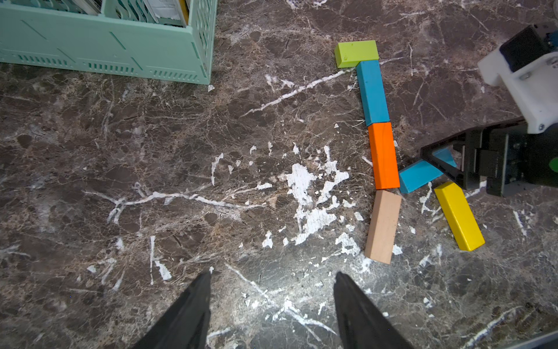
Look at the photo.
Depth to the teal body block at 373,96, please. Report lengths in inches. approx. 11.2 inches
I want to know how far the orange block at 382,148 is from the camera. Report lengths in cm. approx. 27.8 centimetres
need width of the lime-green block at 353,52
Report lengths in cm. approx. 3.3 centimetres
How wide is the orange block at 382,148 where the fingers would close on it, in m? approx. 0.033 metres
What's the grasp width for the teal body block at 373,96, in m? approx. 0.033 metres
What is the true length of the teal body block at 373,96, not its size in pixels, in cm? approx. 8.9 centimetres
